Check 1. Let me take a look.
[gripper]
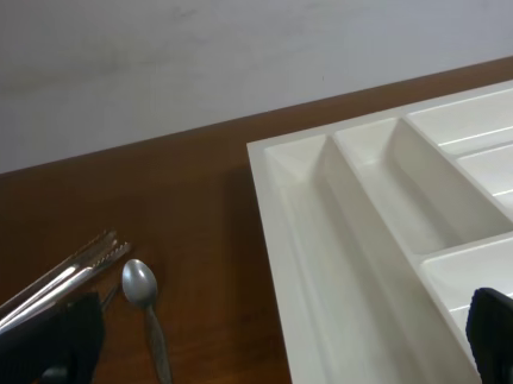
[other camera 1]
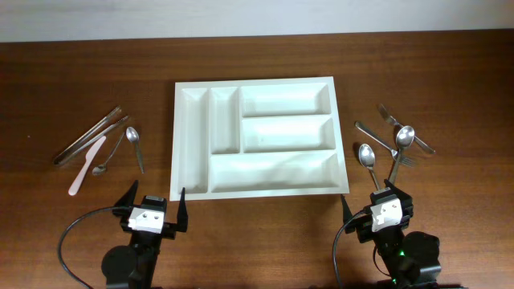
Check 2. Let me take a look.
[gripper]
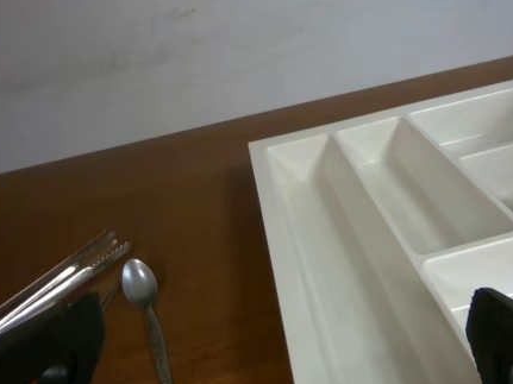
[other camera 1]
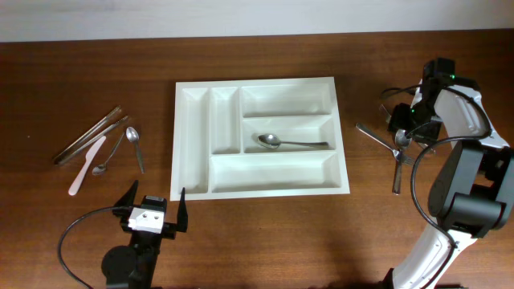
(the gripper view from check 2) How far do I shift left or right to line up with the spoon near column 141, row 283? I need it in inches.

The off-center distance of the spoon near column 141, row 283 from the gripper centerline is 4.8 inches to the left.

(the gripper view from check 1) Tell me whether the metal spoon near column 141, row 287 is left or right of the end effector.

Measured against the claw, the metal spoon near column 141, row 287 lies left.

